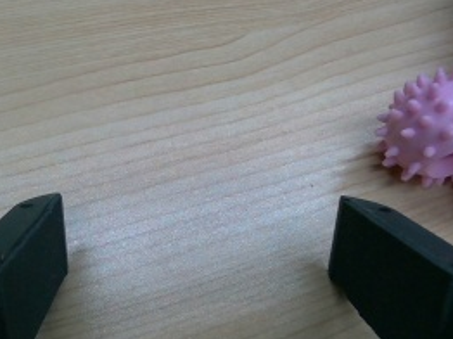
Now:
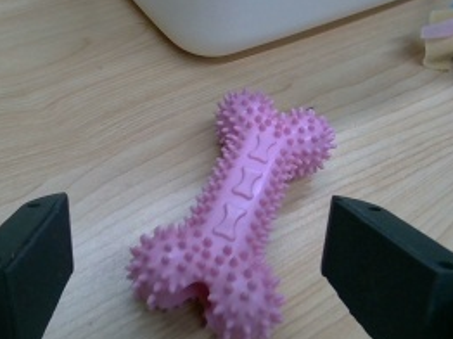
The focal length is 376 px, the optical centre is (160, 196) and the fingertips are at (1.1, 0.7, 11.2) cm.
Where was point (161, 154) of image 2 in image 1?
[389, 26]
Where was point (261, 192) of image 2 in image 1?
out of view
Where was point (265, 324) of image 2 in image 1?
out of view
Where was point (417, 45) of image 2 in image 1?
out of view
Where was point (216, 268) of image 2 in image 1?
out of view
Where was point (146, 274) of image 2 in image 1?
[411, 127]
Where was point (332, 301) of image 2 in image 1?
out of view
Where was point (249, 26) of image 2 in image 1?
out of view
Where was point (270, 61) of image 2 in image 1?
out of view
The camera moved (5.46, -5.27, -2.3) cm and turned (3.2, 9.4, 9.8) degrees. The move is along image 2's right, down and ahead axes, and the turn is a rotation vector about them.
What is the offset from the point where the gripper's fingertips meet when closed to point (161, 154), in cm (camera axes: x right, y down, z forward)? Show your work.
Same point in image 1: (389, 26)
Lens distortion: small
With the camera's turn undone = (389, 26) rotated by (-3.2, -9.4, -9.8) degrees = (281, 34)
Shift in x = 281 − 161 = 120 px
Pixels from centre = 281 − 160 = 121 px
Depth = (focal length × move right − pixels from centre × move ahead) / shift = (376 × 5.46 − 121 × (-2.3)) / 120 = (2052.96 − (-278.3)) / 120 = 2331.26 / 120 = 19.4 cm
Right of the camera = (x − centre x) × depth / focal length = (161 − 160) × 19.4 / 376 = 0.1 cm
Down from the camera = (y − centre y) × depth / focal length = (154 − 196) × 19.4 / 376 = -2.2 cm
Offset = (right, down, depth) − fingertips = (0.1, -2.2, 19.4) − (1.1, 0.7, 11.2) = (-1.0, -2.9, 8.2) cm
Is that point where the fingertips would close? no
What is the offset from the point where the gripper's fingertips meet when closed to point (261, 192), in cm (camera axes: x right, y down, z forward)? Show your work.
Same point in image 1: out of view, so can't triangulate
Depth by eye ≈ 15.0 cm
Right of the camera = (x − centre x) × depth / focal length = (261 − 160) × 15.0 / 376 = 4.0 cm
Down from the camera = (y − centre y) × depth / focal length = (192 − 196) × 15.0 / 376 = -0.2 cm
Offset = (right, down, depth) − fingertips = (4.0, -0.2, 15.0) − (1.1, 0.7, 11.2) = (2.9, -0.9, 3.8) cm
Is that point where the fingertips would close? no
